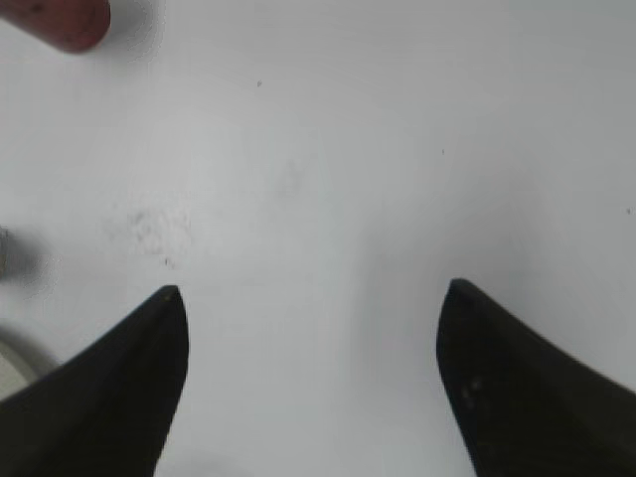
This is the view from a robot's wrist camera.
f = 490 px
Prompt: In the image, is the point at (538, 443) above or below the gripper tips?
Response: below

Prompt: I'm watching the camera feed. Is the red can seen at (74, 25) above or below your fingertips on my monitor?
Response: above

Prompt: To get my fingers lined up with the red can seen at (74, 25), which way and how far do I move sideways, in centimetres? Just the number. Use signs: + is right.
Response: -16.1

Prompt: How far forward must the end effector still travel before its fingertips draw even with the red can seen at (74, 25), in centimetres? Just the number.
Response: 26.9

